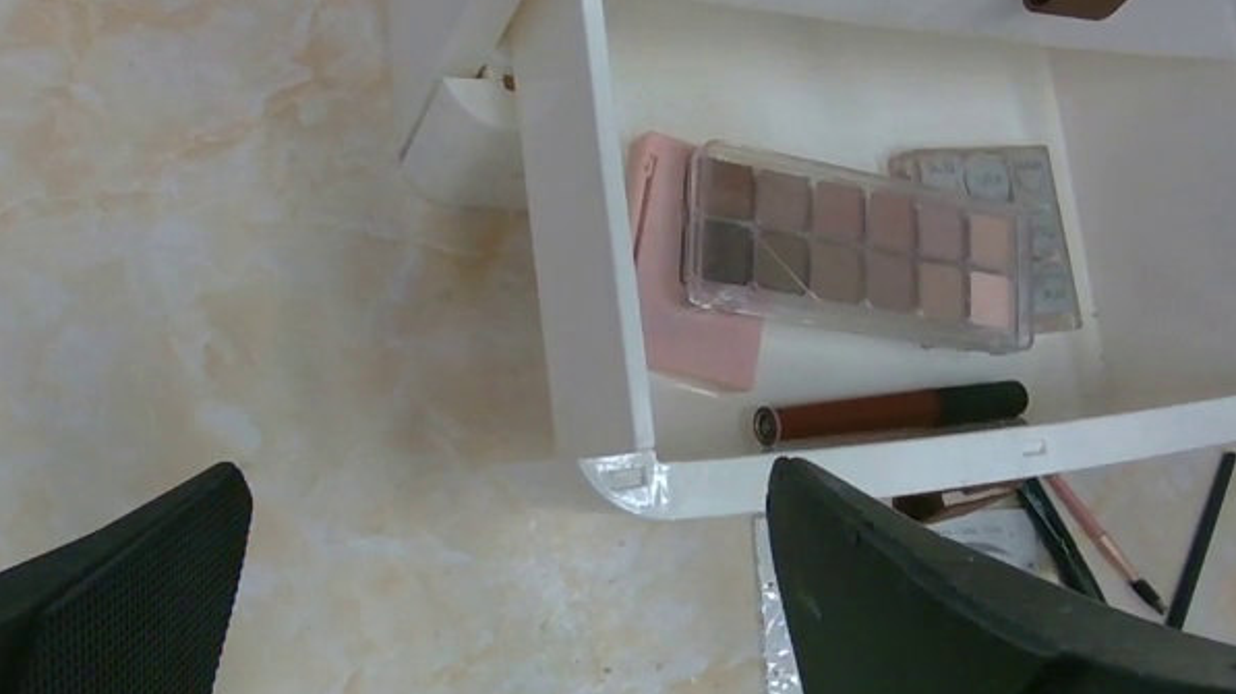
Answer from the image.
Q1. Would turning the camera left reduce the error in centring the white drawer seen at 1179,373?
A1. No

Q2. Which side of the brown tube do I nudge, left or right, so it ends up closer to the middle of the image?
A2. Right

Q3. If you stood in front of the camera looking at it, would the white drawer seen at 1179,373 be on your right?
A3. No

